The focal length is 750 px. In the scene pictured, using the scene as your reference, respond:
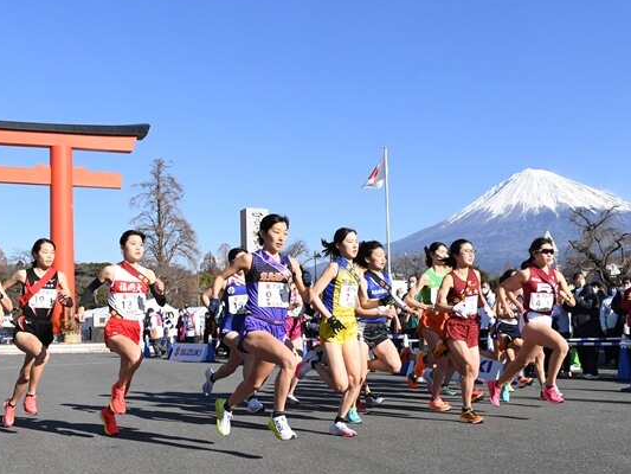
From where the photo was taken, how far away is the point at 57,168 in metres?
37.3

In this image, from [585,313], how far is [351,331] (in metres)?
9.71

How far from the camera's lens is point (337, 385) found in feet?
24.3

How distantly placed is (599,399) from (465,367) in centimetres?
307

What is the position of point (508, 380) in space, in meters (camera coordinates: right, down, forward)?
(2.52, 1.89, 9.87)

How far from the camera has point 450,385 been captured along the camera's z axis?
13.1 meters

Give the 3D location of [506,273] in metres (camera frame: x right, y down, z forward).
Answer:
(2.90, 0.56, 11.56)

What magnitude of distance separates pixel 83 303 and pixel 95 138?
3272 cm

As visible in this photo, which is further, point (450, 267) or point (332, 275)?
point (450, 267)

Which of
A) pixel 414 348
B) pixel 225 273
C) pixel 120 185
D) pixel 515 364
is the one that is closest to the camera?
pixel 225 273

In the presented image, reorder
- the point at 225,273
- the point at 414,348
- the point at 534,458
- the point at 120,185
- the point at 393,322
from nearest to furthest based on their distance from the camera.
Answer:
the point at 534,458, the point at 225,273, the point at 393,322, the point at 414,348, the point at 120,185

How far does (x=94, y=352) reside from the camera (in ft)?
109

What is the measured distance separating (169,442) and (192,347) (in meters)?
18.2

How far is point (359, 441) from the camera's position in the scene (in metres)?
7.02

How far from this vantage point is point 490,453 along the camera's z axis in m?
6.27

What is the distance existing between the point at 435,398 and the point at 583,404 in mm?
1956

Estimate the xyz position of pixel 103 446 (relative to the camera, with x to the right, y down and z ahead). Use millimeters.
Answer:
(-2016, 1989, 6932)

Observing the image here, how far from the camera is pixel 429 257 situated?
10512 mm

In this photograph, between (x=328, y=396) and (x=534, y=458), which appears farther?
(x=328, y=396)

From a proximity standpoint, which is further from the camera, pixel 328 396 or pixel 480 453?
pixel 328 396

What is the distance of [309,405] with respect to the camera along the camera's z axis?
34.0ft

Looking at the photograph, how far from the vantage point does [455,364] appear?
8798mm

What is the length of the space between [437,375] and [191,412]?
3259mm
